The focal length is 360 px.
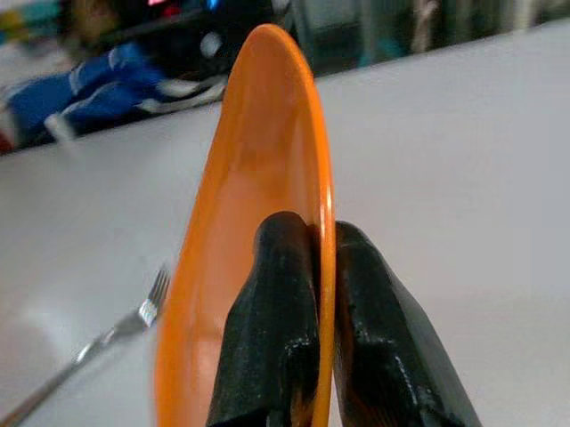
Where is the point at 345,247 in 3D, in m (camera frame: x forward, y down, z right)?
(0.076, 0.008, 0.013)

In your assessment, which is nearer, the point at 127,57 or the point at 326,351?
the point at 326,351

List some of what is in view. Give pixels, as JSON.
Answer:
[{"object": "orange plate", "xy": [257, 213]}]

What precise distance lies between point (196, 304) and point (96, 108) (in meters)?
0.713

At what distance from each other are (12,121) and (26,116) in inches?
4.40

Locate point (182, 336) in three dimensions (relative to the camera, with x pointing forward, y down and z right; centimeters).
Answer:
(20.9, 7.4, -6.0)

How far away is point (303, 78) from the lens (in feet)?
0.302

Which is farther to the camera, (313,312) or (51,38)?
(51,38)

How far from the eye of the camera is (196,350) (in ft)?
0.646

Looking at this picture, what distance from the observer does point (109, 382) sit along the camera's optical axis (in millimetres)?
249

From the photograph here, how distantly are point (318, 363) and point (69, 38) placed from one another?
4.110ft

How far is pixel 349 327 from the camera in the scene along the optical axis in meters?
0.063

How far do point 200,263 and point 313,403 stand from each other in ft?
0.542

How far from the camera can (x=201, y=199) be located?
219 mm

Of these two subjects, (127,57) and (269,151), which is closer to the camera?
(269,151)

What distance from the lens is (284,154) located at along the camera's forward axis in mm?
142

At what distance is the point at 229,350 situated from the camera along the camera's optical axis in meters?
0.061

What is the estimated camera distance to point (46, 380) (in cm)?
26.6
